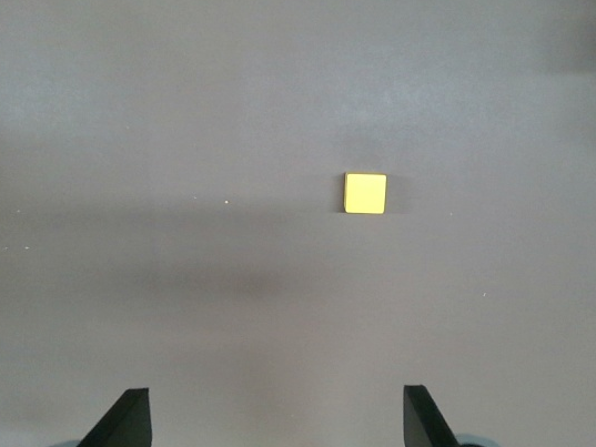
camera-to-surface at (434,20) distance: 548mm
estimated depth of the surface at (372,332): 631mm
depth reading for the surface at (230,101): 585mm
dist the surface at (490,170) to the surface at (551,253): 149mm
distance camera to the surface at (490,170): 577mm
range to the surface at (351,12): 554mm
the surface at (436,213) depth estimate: 592mm
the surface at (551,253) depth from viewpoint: 590mm
